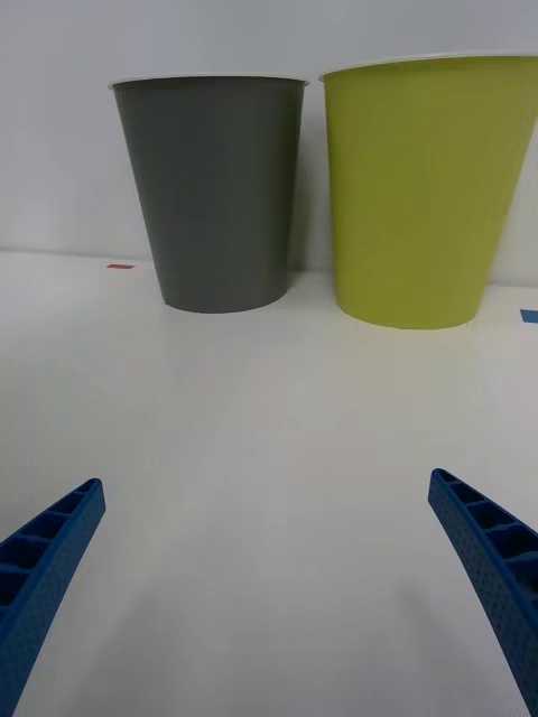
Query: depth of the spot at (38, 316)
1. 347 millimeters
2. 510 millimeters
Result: 2.
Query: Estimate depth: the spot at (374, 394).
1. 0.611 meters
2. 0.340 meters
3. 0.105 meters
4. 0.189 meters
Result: 2.
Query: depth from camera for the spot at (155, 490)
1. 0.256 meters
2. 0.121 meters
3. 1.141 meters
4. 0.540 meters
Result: 1.
